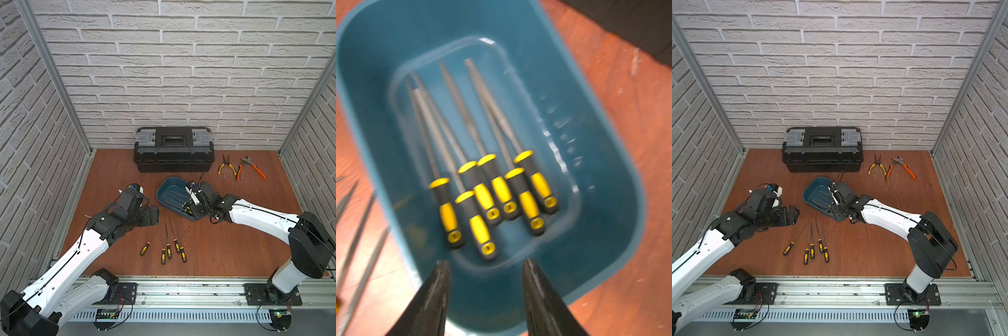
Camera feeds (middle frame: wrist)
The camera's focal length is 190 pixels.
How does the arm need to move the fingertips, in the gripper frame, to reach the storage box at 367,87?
left by 11.3 cm; up by 7.1 cm; forward by 11.9 cm
